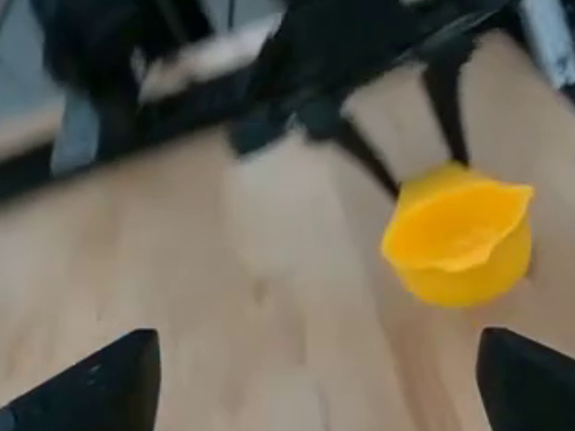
Give the 3D distance separating point 103,290 and point 383,112. I need it in centimetres. 27.8
Give the 3D distance separating point 465,380 and point 212,305. I need it in centimetres. 18.4
Give the 3D distance separating point 458,277 and point 517,191. I need it in centimetres. 4.9
Give me the range from the camera to point 458,277. I need it in centimetres. 29.0
Estimate the distance between the camera and point 465,380. I need it in centimetres. 32.6
What depth does the camera see point 517,191 at, in centimetres? 28.6
